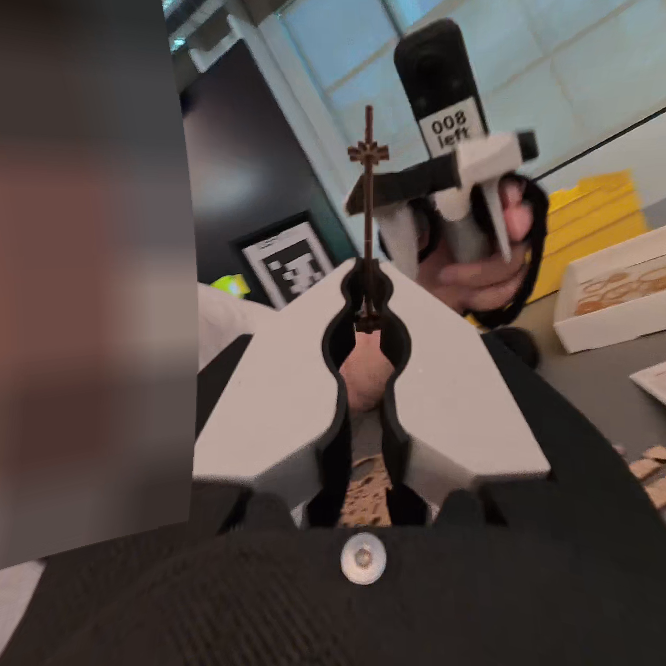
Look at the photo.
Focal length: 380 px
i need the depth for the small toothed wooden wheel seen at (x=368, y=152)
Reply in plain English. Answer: It's 0.121 m away.
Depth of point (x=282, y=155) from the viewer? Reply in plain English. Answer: Its depth is about 1.503 m.
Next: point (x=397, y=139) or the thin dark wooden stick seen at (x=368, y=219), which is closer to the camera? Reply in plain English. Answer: The thin dark wooden stick seen at (x=368, y=219) is closest.
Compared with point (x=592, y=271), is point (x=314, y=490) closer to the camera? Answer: Yes
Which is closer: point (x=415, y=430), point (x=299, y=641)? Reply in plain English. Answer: Point (x=299, y=641) is closer.
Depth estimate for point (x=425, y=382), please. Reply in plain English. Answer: Approximately 0.081 m.
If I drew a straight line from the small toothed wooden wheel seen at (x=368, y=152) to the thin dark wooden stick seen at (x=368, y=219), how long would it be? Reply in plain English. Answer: Somewhere around 0.023 m.
